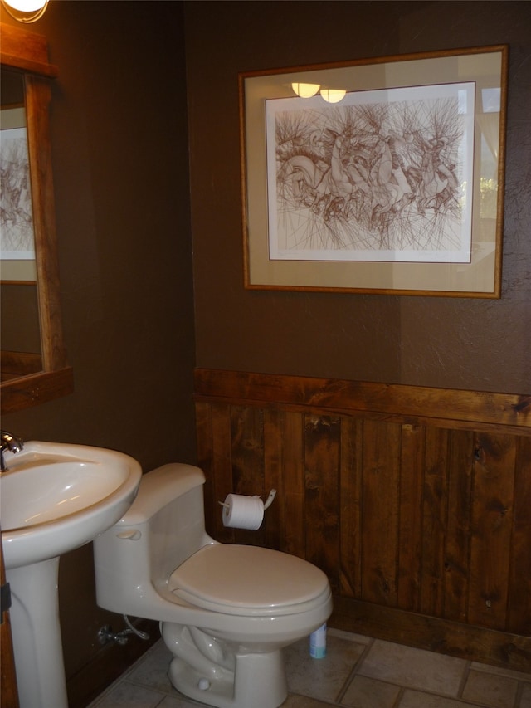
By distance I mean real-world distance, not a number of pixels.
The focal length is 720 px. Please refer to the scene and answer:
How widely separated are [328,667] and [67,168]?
1.88 metres

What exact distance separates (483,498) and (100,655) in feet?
4.58

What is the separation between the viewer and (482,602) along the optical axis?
2531mm

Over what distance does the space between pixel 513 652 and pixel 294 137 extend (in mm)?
1945

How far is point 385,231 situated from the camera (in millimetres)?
2455

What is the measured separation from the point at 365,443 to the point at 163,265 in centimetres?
98

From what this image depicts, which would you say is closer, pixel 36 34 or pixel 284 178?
pixel 36 34

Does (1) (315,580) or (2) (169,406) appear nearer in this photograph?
(1) (315,580)

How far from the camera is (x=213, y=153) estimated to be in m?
2.69

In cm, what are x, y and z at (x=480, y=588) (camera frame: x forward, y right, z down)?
(253, 75, 82)

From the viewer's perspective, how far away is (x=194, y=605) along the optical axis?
7.46 feet

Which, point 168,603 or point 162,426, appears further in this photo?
point 162,426

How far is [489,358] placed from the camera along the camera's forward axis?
239 cm

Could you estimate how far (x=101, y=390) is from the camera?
7.84 feet

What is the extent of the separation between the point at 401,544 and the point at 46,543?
148 cm

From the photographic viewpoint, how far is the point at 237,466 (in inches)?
112

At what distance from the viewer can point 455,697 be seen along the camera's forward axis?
7.78ft

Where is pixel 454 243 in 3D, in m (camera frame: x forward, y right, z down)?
(2.37, 0.62, -0.36)

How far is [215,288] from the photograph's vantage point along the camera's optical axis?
9.15ft

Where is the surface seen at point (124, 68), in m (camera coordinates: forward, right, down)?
(2.38, -0.47, -0.94)

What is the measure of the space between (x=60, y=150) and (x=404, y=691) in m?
2.05
